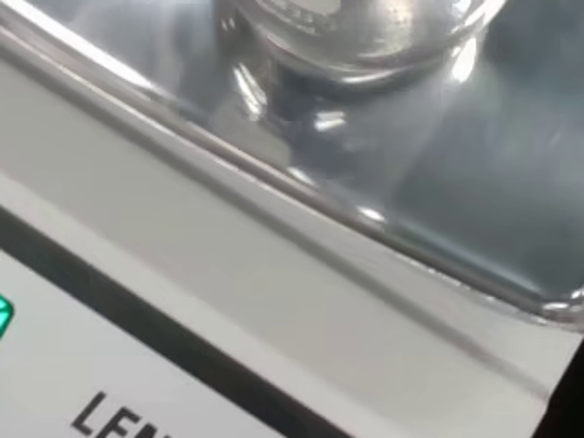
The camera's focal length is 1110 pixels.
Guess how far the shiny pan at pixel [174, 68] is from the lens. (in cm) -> 18.2
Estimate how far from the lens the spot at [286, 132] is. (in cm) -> 18.1
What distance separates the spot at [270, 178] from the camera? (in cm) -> 17.8
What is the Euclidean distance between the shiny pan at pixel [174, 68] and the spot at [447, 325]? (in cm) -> 6.1
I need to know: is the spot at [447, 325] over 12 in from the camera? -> no
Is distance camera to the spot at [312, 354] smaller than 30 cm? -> yes
